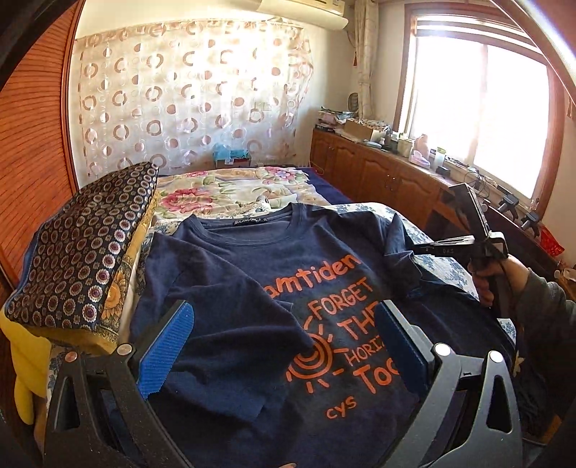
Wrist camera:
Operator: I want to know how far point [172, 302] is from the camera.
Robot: Around 210 mm.
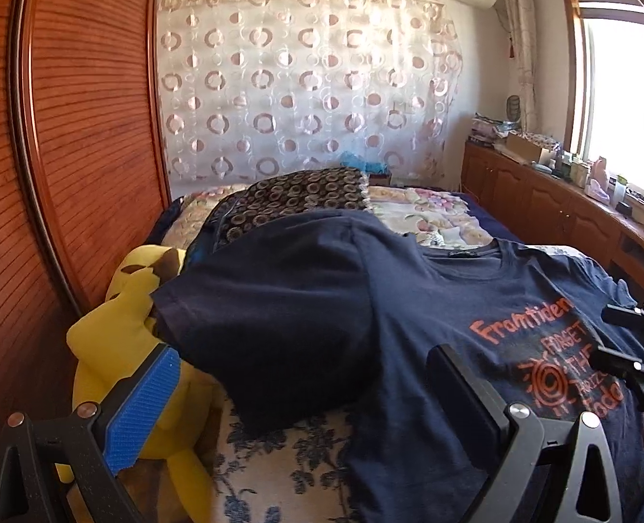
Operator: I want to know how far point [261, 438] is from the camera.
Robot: Around 190 mm.
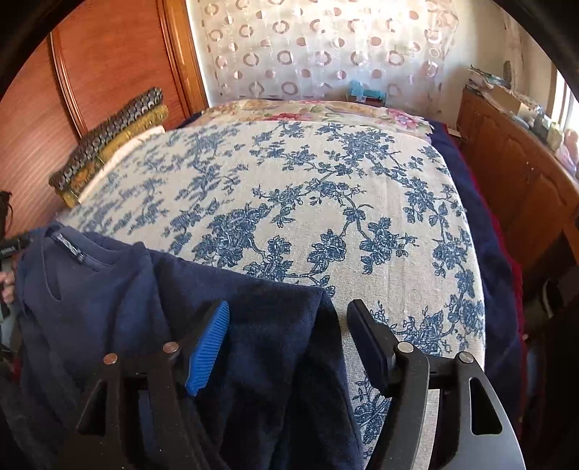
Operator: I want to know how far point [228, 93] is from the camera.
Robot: Around 1832 mm.
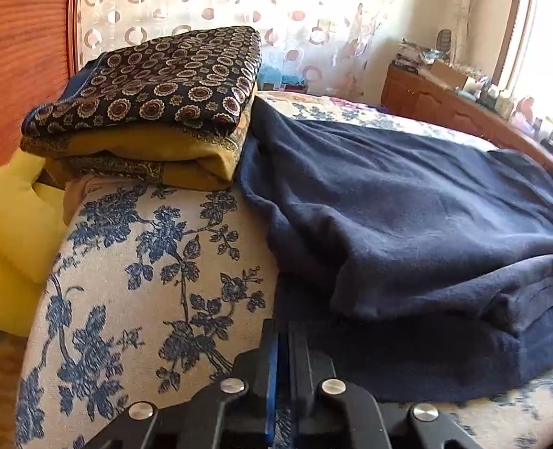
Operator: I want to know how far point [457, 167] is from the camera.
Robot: Around 277 mm.
